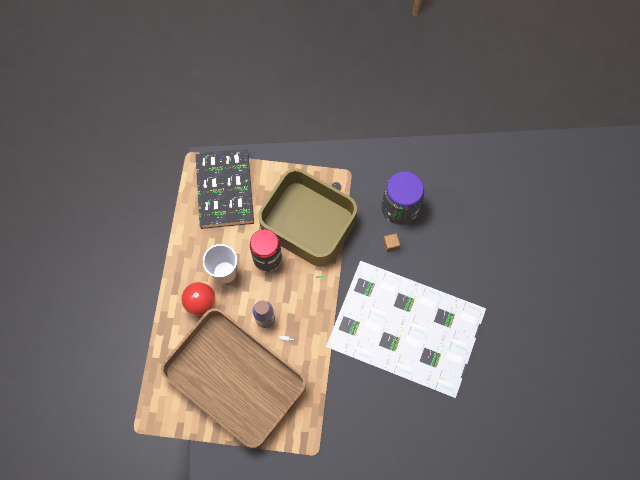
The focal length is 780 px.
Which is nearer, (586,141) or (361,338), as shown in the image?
(361,338)

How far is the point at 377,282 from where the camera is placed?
1741 mm

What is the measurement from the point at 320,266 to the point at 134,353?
35.90 inches

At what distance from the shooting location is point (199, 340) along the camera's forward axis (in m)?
1.70

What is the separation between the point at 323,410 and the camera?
1.65m

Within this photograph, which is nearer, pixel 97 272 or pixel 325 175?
pixel 325 175

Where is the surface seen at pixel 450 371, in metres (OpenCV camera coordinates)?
(0.281, 0.283, 1.680)

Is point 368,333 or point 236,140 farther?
point 236,140

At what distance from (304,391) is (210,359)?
0.21 m

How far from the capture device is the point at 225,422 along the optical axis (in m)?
1.64

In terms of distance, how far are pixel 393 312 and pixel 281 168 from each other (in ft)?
1.40

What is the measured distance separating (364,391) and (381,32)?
1.52 metres

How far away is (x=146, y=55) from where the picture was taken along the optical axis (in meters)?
2.73

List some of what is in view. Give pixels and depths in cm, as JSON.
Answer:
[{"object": "bin", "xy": [308, 216], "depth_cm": 178.6}, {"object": "tray", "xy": [234, 378], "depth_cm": 167.1}]

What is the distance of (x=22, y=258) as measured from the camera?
249.4 cm

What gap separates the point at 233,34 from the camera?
275.2cm

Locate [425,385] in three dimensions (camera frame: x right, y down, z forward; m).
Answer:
(0.226, 0.312, 1.671)

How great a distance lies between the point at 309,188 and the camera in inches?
71.12
